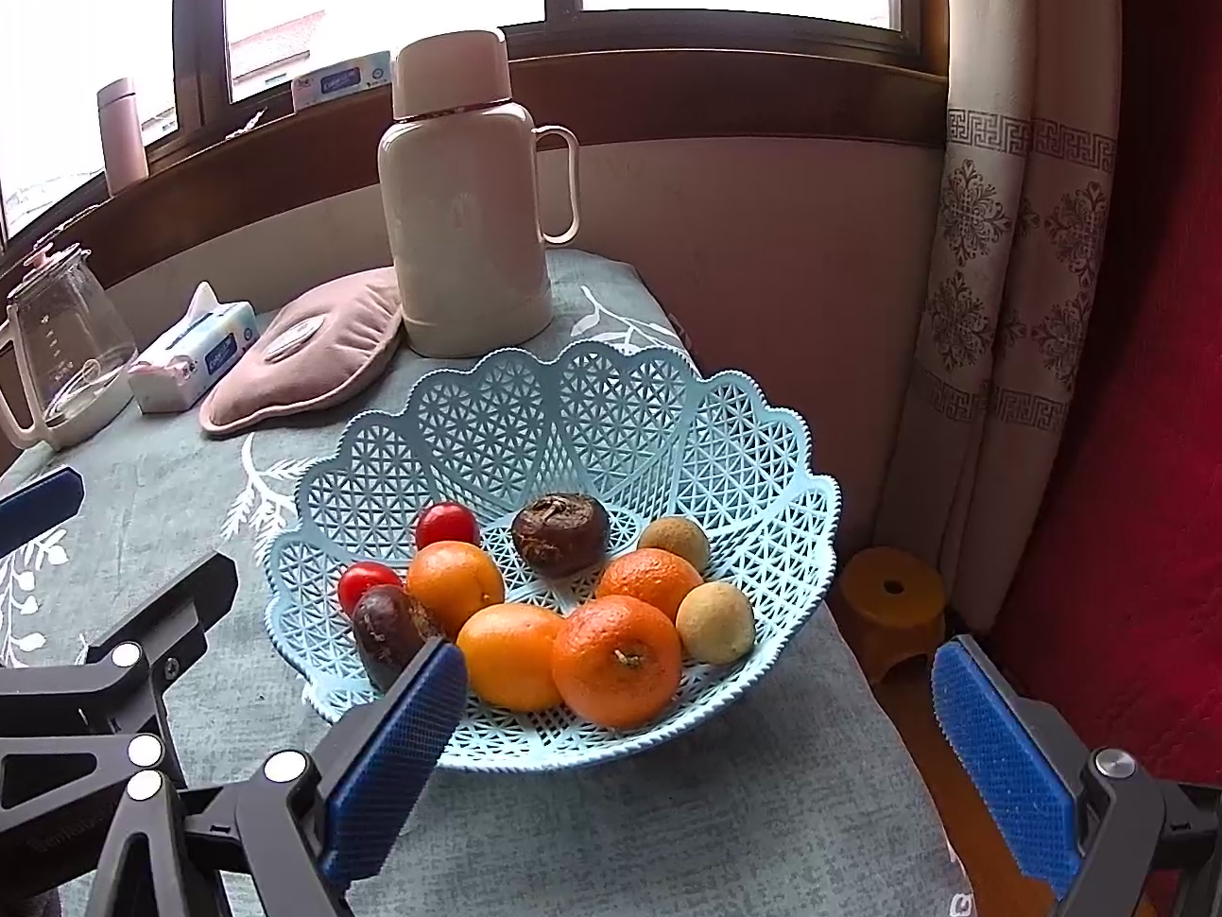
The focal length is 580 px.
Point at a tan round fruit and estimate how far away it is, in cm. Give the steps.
Position in the image: (714, 618)
Edges: (705, 583), (725, 663)
Size in the image = sqrt((725 - 705)^2 + (663 - 583)^2) = 82 px
True size: about 2.5 cm
Distance from the camera = focal length * true size / size in the image = 580 * 2.5 / 82 = 17.7 cm
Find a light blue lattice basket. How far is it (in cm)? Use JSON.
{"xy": [656, 439], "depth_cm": 27.8}
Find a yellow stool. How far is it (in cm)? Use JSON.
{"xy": [887, 596], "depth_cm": 95.5}
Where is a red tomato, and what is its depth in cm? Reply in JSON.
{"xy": [362, 576], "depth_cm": 18.5}
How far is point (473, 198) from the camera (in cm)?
34.4
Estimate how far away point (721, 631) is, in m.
0.168
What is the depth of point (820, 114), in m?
0.626
